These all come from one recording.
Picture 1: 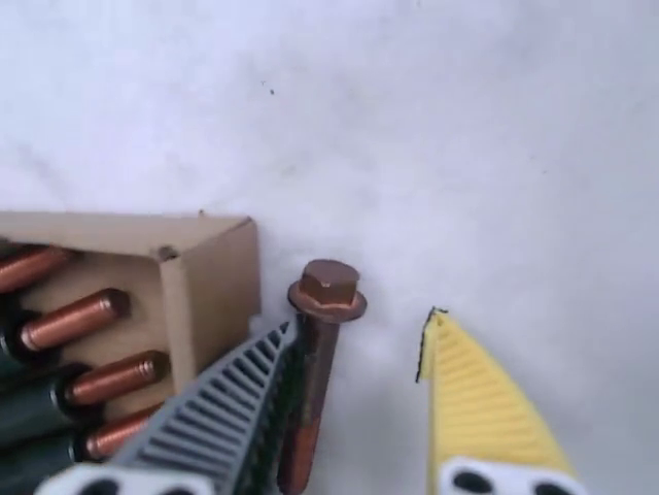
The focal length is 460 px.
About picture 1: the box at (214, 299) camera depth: 114mm
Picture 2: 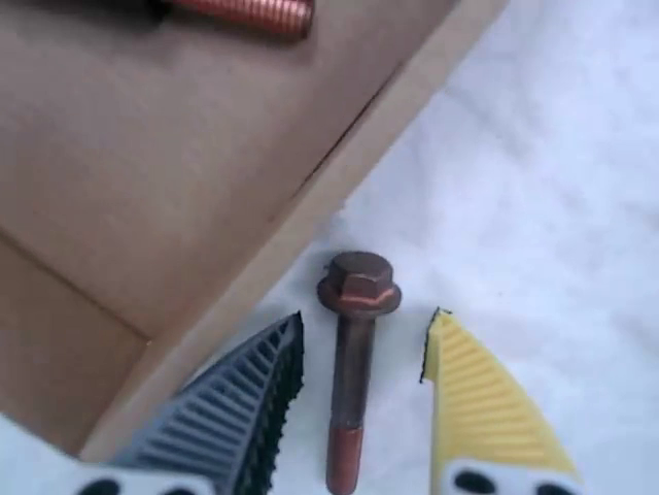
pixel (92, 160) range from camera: 137mm
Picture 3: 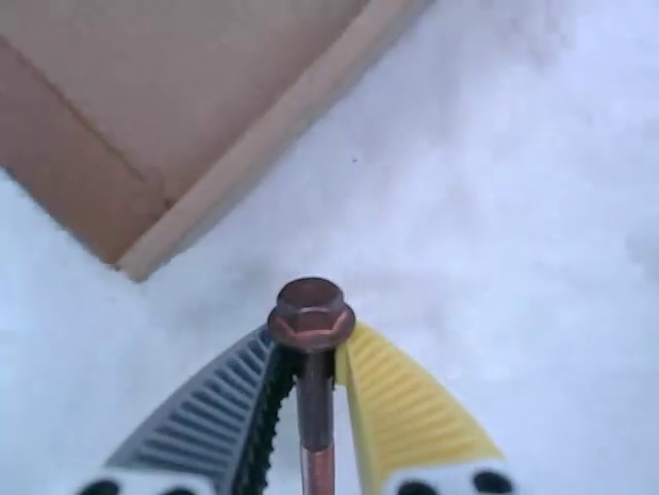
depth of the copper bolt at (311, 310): 112mm
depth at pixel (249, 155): 119mm
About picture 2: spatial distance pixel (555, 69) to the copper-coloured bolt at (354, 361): 91mm
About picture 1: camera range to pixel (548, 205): 121mm
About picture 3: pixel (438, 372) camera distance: 157mm
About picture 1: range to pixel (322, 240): 136mm
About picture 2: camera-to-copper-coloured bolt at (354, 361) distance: 129mm
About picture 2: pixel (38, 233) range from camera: 143mm
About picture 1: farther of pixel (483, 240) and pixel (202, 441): pixel (483, 240)
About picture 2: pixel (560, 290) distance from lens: 133mm
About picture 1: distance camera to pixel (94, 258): 139mm
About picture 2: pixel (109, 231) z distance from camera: 142mm
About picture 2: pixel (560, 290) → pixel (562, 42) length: 65mm
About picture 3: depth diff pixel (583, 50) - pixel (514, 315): -20mm
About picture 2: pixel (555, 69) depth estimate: 116mm
